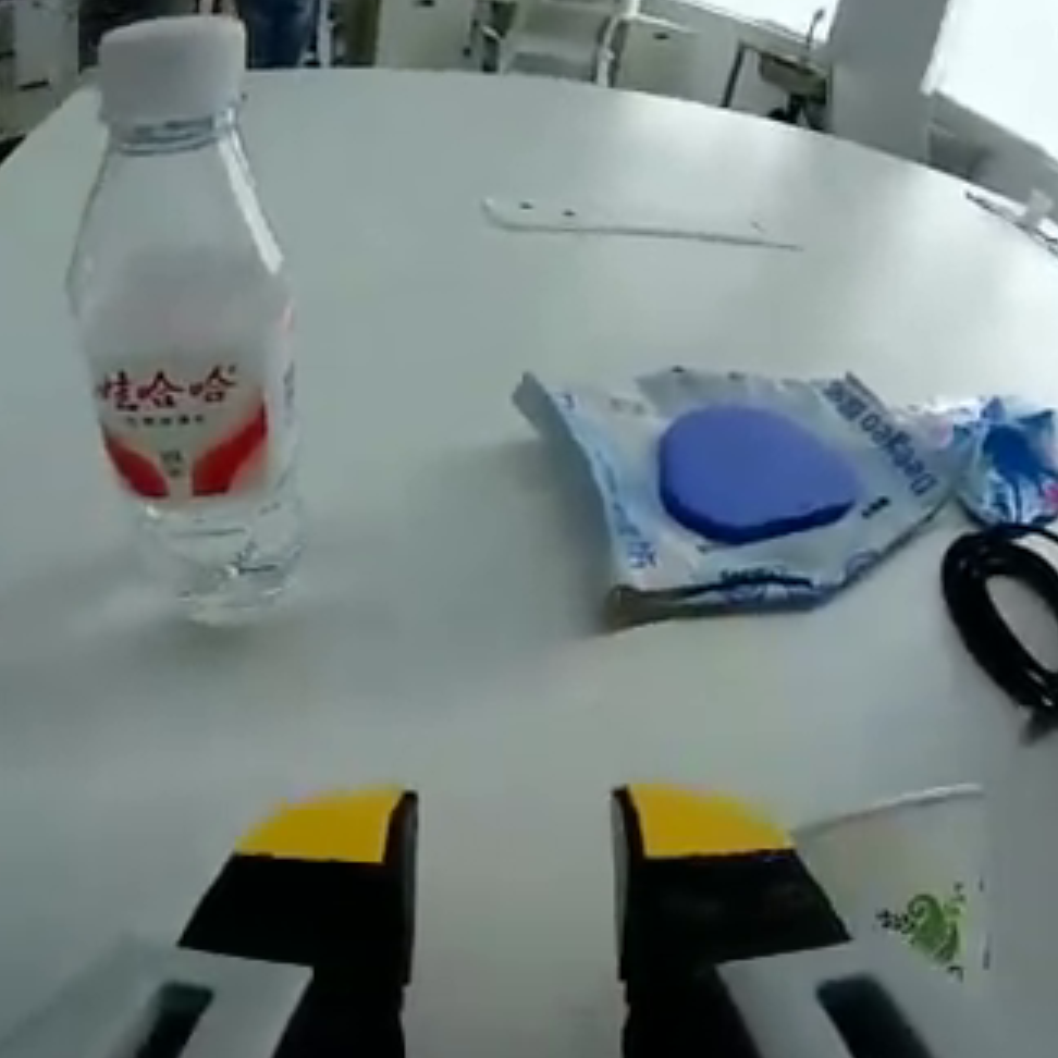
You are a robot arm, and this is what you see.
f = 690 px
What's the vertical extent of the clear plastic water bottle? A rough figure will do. 172 mm.
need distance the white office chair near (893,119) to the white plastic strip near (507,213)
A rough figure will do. 1474 mm.
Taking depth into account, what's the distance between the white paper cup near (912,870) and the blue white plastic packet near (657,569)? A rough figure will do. 139 mm.
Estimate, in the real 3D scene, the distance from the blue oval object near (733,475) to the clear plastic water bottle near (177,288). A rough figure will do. 233 mm.
